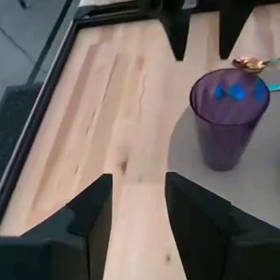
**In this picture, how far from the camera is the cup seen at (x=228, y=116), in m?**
0.346 m

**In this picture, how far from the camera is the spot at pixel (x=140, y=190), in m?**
0.450 m

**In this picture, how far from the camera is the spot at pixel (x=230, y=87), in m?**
0.334 m

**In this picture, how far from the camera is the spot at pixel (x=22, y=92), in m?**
0.996 m

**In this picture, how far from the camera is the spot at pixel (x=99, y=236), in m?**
0.069 m

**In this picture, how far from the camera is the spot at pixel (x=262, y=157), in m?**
0.437 m

